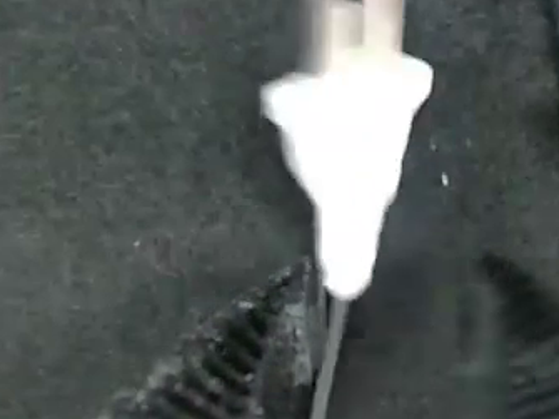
Find the distance between the surface at 309,12 and the surface at 412,251. Answer in centimetres. Return JSON.
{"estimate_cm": 5.0}
Guess how far the surface at 157,34 is from the lens. Answer in centimetres. Return JSON.
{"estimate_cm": 10.9}
I'd like the distance from the camera to the surface at 309,12. Answer in centimetres. Return JSON.
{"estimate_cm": 11.1}
Report the depth value at the surface at 7,142. Answer in centimetres. Return JSON.
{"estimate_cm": 11.5}
Estimate the distance from the camera to the surface at 514,403. Answer in centimetres. Return JSON.
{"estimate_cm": 9.2}
